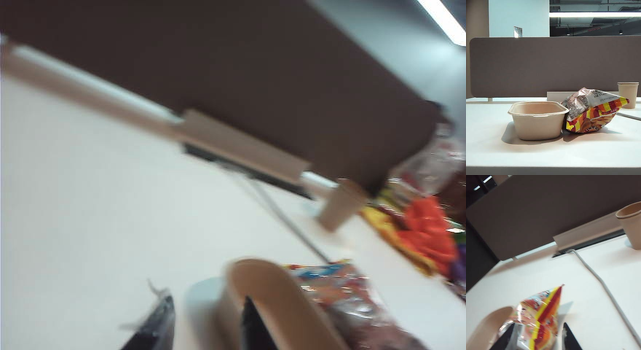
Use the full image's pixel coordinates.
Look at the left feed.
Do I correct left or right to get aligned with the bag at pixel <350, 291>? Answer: Right
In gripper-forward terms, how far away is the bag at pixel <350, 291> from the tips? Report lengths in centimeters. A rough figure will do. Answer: 20 cm
